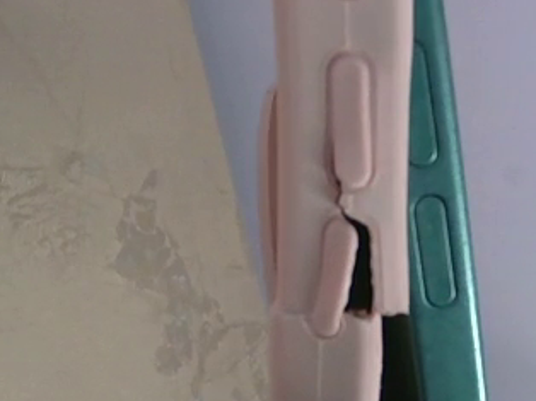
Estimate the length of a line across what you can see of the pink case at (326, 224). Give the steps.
Real size ≈ 1.3 cm
Edge pixels: (263, 224), (404, 225)
Size in pixels = √((404 − 263)² + (225 − 224)²) = 141 px
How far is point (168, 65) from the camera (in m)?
0.643
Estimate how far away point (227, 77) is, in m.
0.784
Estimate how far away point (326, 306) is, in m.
0.061
